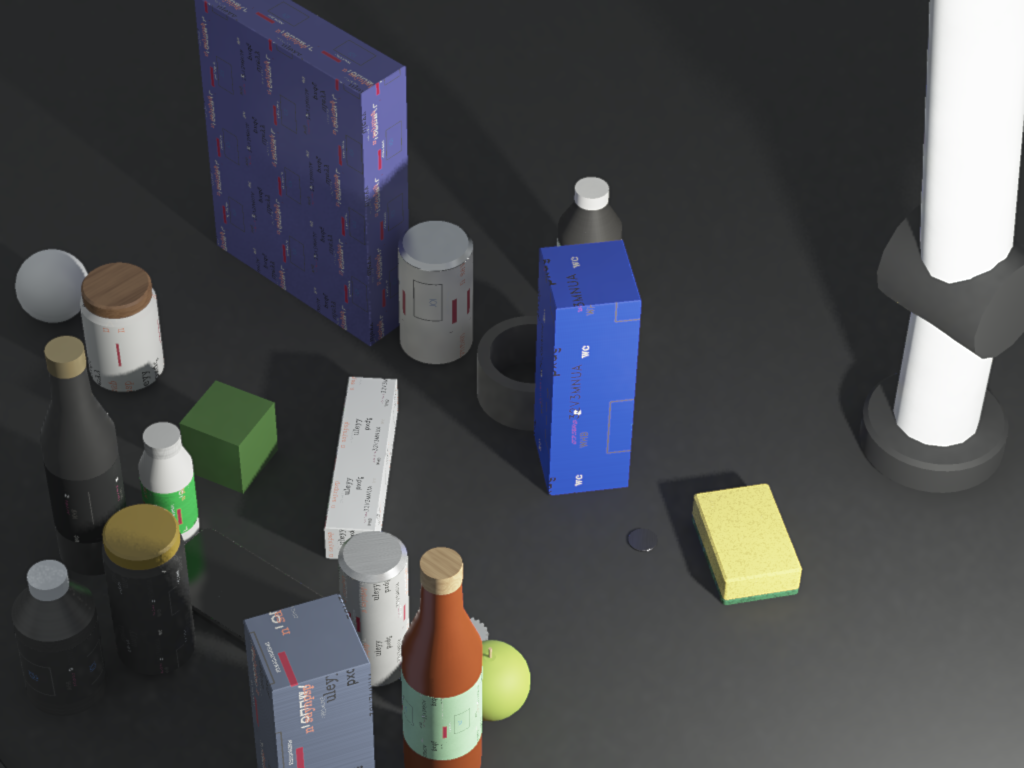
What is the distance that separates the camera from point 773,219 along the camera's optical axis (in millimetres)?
2336

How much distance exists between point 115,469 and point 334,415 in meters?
0.26

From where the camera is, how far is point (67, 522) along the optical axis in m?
1.96

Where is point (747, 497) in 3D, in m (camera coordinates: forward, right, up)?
(2.030, 0.199, -0.096)

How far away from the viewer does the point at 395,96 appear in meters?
2.04

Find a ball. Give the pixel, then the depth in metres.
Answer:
(50, 285), 2.168 metres

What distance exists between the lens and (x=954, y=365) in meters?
2.00

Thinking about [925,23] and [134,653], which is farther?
[925,23]

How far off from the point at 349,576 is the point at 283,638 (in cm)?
13.3

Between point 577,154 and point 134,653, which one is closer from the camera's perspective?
point 134,653

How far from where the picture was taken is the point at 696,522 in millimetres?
2037

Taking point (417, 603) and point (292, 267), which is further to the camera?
point (292, 267)

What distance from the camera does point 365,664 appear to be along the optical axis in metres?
1.69

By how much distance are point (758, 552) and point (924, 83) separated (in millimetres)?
715

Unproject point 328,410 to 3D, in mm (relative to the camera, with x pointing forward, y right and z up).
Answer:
(2140, -163, -24)

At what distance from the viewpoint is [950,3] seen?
1719mm

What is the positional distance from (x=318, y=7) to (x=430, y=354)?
1.861 ft

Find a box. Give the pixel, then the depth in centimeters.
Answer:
[585, 366], 196.7 centimeters

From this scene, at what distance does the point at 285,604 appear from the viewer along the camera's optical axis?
1.97 metres
